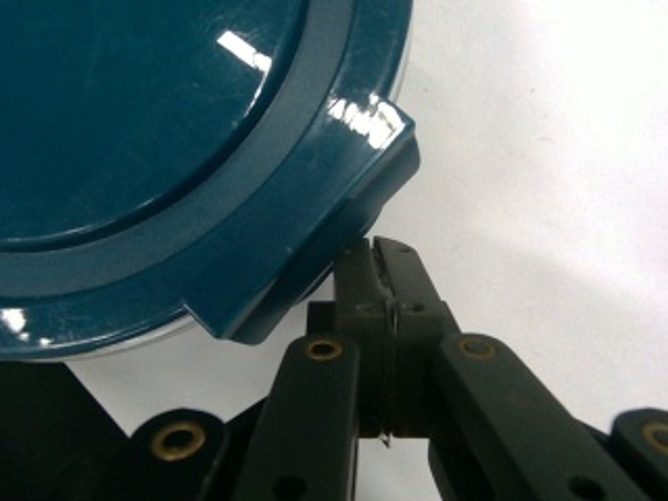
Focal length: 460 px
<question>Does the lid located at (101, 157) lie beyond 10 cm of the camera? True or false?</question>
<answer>False.</answer>
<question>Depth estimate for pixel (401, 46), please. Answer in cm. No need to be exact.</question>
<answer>8 cm.</answer>
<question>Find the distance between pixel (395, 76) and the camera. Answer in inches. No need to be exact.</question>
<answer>3 in.</answer>
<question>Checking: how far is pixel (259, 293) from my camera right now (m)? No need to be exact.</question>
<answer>0.07 m.</answer>
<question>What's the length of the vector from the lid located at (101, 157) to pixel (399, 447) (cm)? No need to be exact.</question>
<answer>11 cm.</answer>
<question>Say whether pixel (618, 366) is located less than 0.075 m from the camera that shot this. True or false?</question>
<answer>False.</answer>
